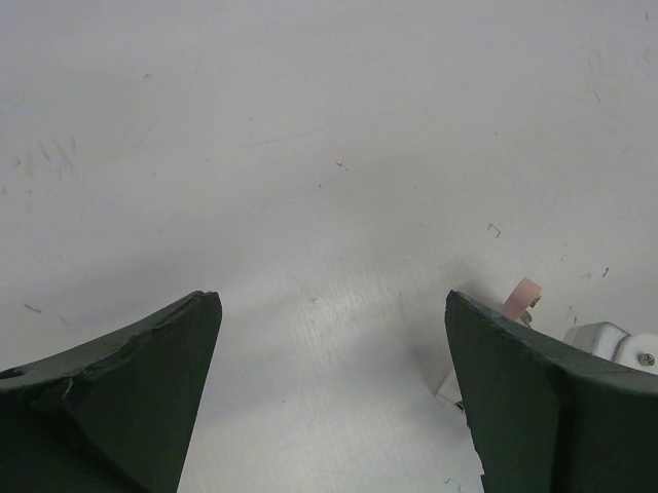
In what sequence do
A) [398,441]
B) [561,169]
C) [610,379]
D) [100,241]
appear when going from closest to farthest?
[610,379] → [100,241] → [398,441] → [561,169]

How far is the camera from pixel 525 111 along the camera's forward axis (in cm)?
41.9

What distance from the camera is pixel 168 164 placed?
32.2cm

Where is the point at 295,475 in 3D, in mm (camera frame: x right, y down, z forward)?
(-26, 172, 307)

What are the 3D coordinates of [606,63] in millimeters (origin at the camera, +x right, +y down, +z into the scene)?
(319, -216, 460)

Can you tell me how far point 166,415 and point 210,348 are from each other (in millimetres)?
39

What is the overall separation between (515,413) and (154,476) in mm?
88

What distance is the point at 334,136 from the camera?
0.361 meters

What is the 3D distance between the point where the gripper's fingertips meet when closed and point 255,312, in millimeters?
183

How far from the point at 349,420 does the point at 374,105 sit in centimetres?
28.0

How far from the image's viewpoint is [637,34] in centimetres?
48.0

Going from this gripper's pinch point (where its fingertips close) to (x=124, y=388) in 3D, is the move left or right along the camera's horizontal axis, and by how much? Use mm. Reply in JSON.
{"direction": "left", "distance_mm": 44}

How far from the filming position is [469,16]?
1.383 ft

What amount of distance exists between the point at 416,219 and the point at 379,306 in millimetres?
88

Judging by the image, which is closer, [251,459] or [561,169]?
[251,459]

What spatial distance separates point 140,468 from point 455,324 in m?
0.100

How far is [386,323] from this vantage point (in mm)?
345

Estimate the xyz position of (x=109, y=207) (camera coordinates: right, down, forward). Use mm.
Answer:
(-168, -33, 306)

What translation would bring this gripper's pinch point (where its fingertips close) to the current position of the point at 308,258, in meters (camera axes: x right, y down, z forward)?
(-0.017, -0.012, 0.188)

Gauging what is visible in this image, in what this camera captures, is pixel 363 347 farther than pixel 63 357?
Yes

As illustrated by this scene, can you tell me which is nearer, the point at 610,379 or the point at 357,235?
the point at 610,379

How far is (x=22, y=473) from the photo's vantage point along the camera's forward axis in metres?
0.062

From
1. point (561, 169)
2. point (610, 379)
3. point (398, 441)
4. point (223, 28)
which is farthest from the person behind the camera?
point (561, 169)

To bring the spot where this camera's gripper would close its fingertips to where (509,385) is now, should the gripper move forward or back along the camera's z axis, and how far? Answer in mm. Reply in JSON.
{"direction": "back", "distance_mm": 56}

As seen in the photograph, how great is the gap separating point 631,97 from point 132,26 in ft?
1.739

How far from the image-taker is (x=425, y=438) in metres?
0.336

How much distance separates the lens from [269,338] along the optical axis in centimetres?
31.9
